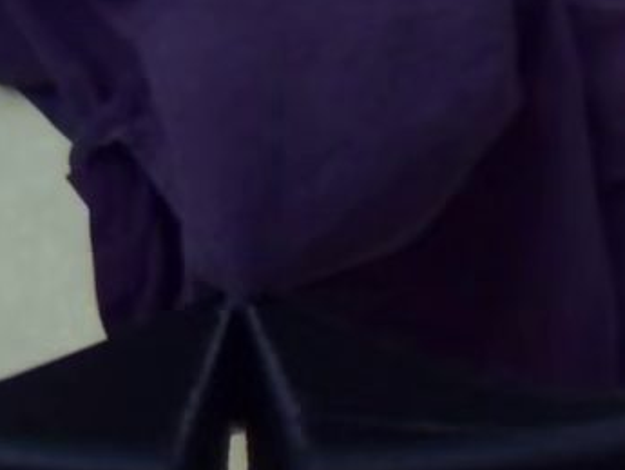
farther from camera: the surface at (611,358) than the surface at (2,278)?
no
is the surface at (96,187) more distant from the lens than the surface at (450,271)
yes
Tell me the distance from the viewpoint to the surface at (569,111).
188 millimeters
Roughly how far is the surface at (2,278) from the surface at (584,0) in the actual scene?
271 millimeters
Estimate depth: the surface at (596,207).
192 millimeters
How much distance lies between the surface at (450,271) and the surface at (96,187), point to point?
141 millimeters
